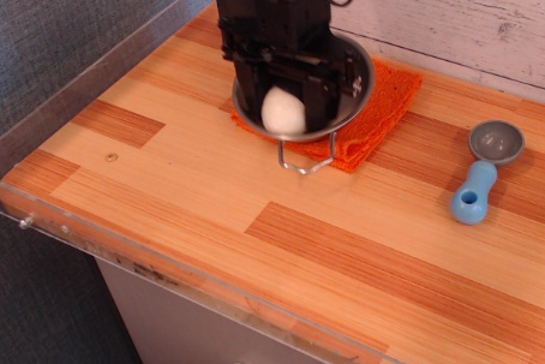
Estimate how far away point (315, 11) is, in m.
0.463
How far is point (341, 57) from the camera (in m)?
0.448
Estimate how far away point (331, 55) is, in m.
0.449
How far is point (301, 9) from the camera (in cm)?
44.6
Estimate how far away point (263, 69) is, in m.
0.486
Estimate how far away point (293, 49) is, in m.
0.455
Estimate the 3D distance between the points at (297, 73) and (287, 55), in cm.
1.6
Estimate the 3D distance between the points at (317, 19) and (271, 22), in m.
0.034
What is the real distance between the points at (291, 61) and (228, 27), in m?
0.046
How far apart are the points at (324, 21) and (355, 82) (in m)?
0.049
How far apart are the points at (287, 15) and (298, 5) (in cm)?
0.9
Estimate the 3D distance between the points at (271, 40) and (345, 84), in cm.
5.4
